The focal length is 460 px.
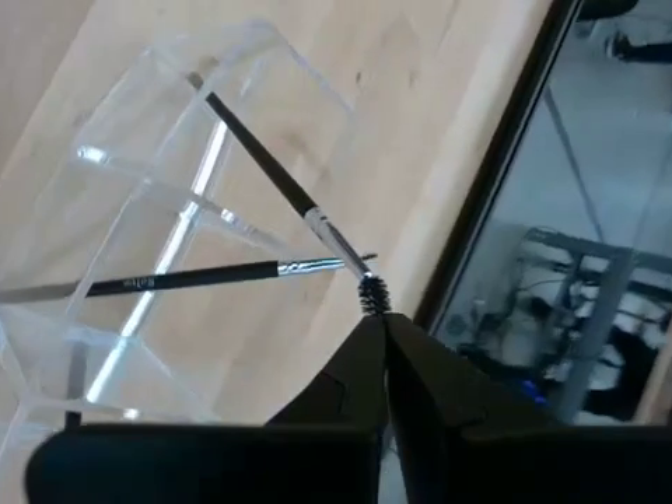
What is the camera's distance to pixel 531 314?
2629mm

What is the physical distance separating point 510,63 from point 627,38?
292.9 cm

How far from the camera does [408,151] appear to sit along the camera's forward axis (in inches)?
12.50

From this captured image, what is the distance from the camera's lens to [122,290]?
0.20m

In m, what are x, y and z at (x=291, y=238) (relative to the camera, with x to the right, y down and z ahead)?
(-0.026, -0.008, 0.264)

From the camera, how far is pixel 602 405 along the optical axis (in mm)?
2395

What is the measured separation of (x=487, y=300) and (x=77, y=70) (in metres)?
2.36

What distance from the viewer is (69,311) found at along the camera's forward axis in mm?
189

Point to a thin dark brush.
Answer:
(284, 189)

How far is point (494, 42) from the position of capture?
356mm

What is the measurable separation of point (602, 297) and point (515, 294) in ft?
1.42

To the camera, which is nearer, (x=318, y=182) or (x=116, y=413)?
(x=116, y=413)

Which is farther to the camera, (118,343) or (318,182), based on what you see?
(318,182)

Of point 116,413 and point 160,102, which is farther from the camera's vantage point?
point 116,413

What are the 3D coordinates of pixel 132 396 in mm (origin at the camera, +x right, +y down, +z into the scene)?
(-100, 71, 220)

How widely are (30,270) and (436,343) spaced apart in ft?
0.54

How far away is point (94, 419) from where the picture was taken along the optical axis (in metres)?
0.21

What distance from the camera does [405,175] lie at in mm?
324
